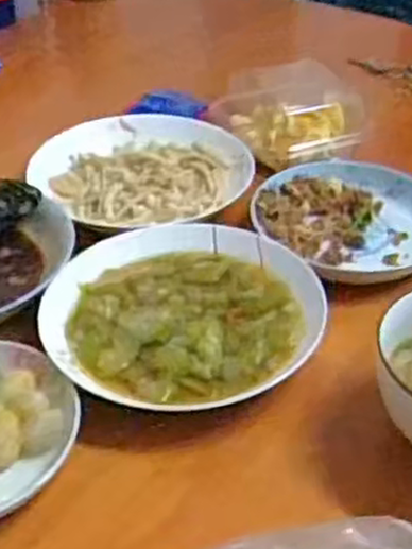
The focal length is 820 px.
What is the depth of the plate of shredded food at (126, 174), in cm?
78.2
